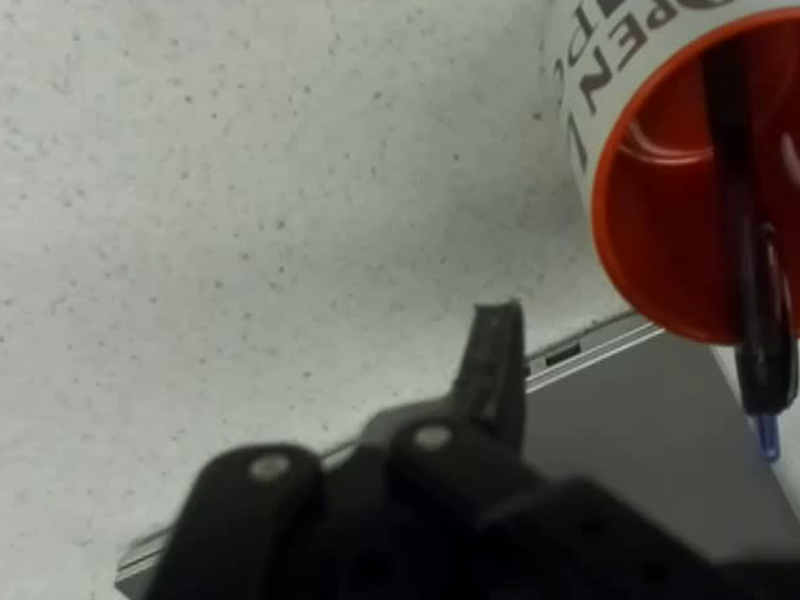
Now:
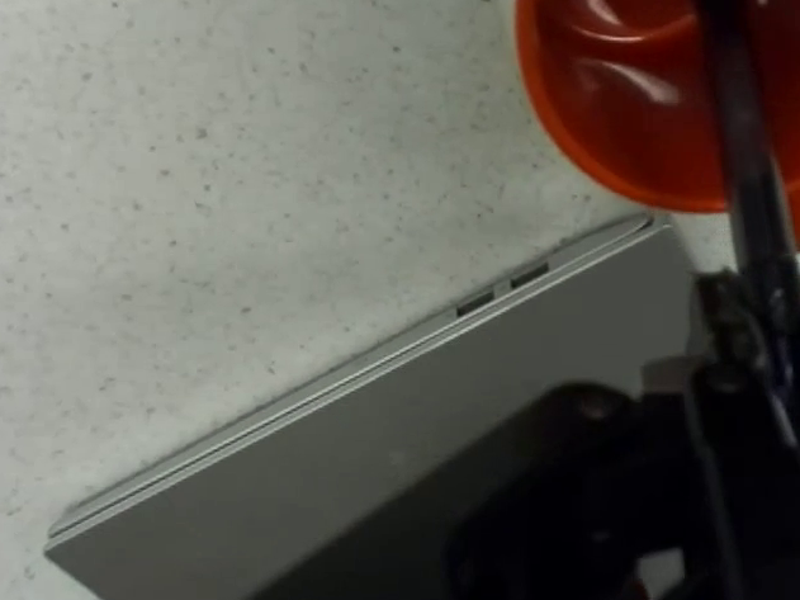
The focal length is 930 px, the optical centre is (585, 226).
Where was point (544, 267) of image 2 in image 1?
[576, 347]
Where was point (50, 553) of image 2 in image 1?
[117, 584]
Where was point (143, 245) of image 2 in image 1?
[221, 317]
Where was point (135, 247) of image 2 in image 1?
[213, 319]
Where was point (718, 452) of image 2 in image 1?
on the gripper
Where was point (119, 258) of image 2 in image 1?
[199, 327]
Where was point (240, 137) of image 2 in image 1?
[313, 228]
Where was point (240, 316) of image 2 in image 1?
[301, 380]
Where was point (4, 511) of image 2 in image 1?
[77, 543]
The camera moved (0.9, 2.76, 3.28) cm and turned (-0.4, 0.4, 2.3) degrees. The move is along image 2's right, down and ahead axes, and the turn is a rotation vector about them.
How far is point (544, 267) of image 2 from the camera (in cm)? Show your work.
Same point in image 1: (576, 347)
Lens distortion: small
Corrected for the turn = (576, 347) rotated by (0.4, -0.4, -2.3) degrees = (574, 341)
Disparity in y = 341 − 267 = 74 px
Pixels from centre = 341 − 226 = 115 px
Depth = (focal length × move down − pixels from centre × move ahead) ÷ disparity = (930 × 2.76 − 115 × 3.28) ÷ 74 = (2566.8 − 377.2) ÷ 74 = 2189.6 ÷ 74 = 29.6 cm
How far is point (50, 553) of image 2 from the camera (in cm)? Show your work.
Same point in image 1: (117, 584)
Lens distortion: small
Corrected for the turn = (117, 584) rotated by (0.4, -0.4, -2.3) degrees = (125, 596)
Disparity in x = 125 − 50 = 75 px
Pixels from centre = 125 − 585 = -460 px
Depth = (focal length × move right − pixels from centre × move ahead) ÷ disparity = (930 × 0.9 − (-460) × 3.28) ÷ 75 = (837 − (-1508.8)) ÷ 75 = 2345.8 ÷ 75 = 31.3 cm
